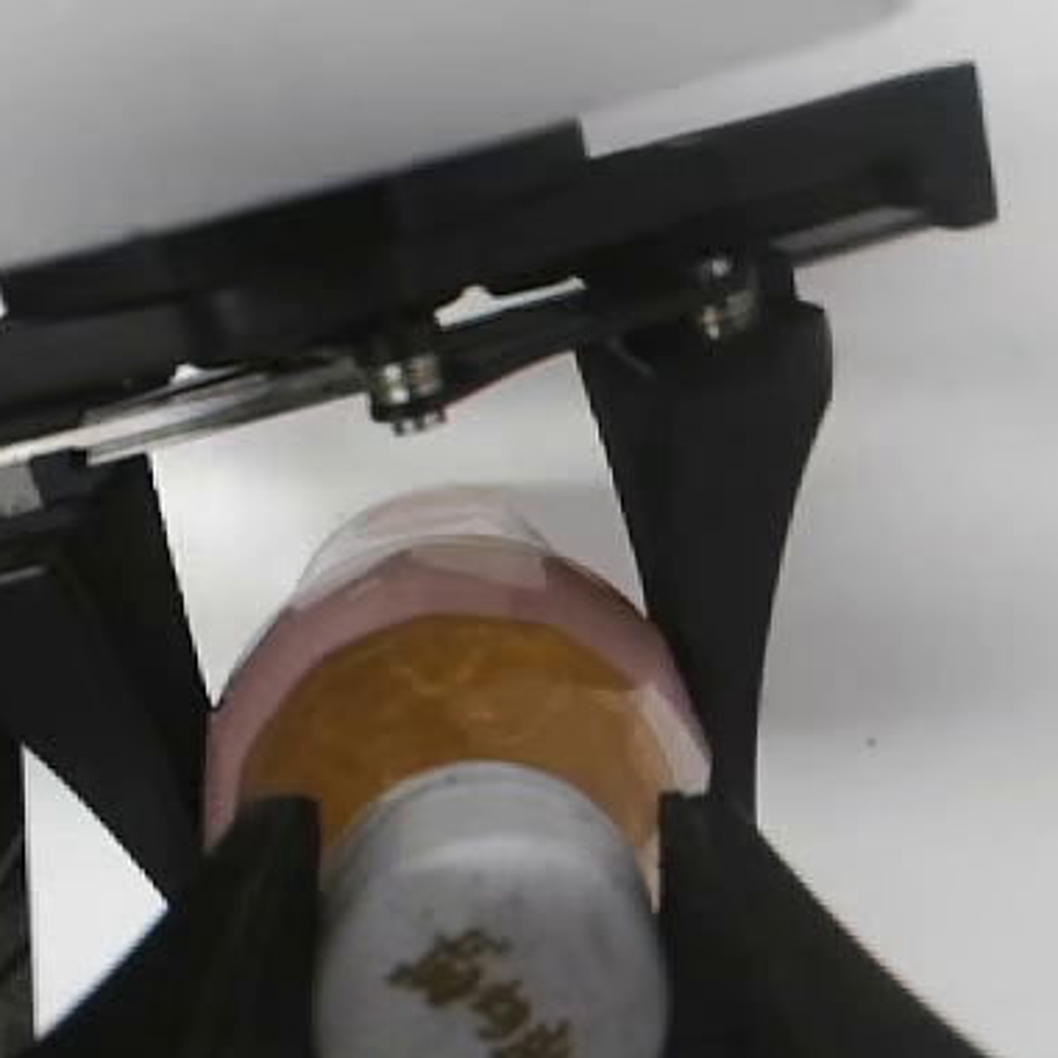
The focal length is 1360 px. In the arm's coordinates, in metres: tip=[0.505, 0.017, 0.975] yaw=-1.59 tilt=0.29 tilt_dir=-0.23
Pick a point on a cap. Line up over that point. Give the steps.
Cap: at (488, 1012)
Where the gripper would land: (494, 903)
Gap right in the image ≈ -0.002 m
Gap up in the image ≈ -0.003 m
Image right, in the arm's axes = (cos(yaw), sin(yaw)) = (cos(-1.59), sin(-1.59)) = (-0.019, -1.000)
Image up, in the arm's axes = (-sin(yaw), cos(yaw)) = (1.000, -0.019)
Move = gap right × image right + gap up × image up = -0.002 × (-0.019, -1.000) + (-0.003) × (1.000, -0.019) = (-0.003, 0.002) m
New position = tip + move = (0.505, 0.017) + (-0.003, 0.002) = (0.502, 0.019) m
Length of the move = √((-0.003)² + 0.002²) = 0.004 m
Lined up to begin with (within 0.02 m)? 0.004 < 0.02, so yes
